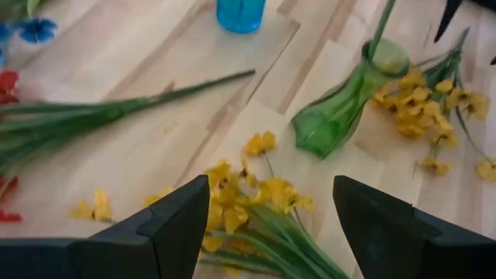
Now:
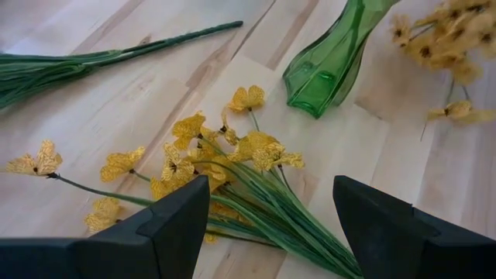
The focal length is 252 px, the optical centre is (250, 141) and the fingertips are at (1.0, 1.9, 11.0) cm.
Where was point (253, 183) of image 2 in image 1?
[270, 221]
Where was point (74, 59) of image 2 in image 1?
[107, 106]
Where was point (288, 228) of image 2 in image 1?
[300, 261]
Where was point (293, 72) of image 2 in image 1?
[302, 119]
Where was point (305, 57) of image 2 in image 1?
[314, 109]
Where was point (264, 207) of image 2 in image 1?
[280, 243]
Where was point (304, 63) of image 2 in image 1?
[312, 114]
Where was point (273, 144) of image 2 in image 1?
[289, 188]
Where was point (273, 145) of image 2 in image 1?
[289, 189]
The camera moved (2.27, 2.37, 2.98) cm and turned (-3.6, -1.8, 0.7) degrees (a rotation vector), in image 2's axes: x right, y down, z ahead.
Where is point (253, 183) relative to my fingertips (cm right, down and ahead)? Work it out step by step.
Same point in image 1: (270, 221)
Lens distortion: small
With the camera's turn undone = (270, 221) rotated by (3.6, 1.8, -0.7) degrees = (278, 204)
Disparity in x = 278 − 253 = 25 px
Pixels from centre = 278 − 250 = 28 px
Depth = (focal length × move right − pixels from centre × move ahead) / disparity = (252 × 2.27 − 28 × 2.98) / 25 = (572.04 − 83.44) / 25 = 488.6 / 25 = 19.5 cm
Right of the camera = (x − centre x) × depth / focal length = (253 − 250) × 19.5 / 252 = 0.2 cm
Down from the camera = (y − centre y) × depth / focal length = (183 − 141) × 19.5 / 252 = 3.2 cm
Offset = (right, down, depth) − fingertips = (0.2, 3.2, 19.5) − (1.0, 1.9, 11.0) = (-0.8, 1.3, 8.5) cm
Between the fingers? no
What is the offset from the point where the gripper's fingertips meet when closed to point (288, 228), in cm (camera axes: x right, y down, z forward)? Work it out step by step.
Same point in image 1: (300, 261)
Lens distortion: small
With the camera's turn undone = (300, 261) rotated by (3.6, 1.8, -0.7) degrees = (308, 242)
Disparity in x = 308 − 288 = 20 px
Pixels from centre = 308 − 250 = 58 px
Depth = (focal length × move right − pixels from centre × move ahead) / disparity = (252 × 2.27 − 58 × 2.98) / 20 = (572.04 − 172.84) / 20 = 399.2 / 20 = 20.0 cm
Right of the camera = (x − centre x) × depth / focal length = (288 − 250) × 20.0 / 252 = 3.0 cm
Down from the camera = (y − centre y) × depth / focal length = (228 − 141) × 20.0 / 252 = 6.9 cm
Offset = (right, down, depth) − fingertips = (3.0, 6.9, 20.0) − (1.0, 1.9, 11.0) = (2.0, 5.0, 9.0) cm
Between the fingers? no
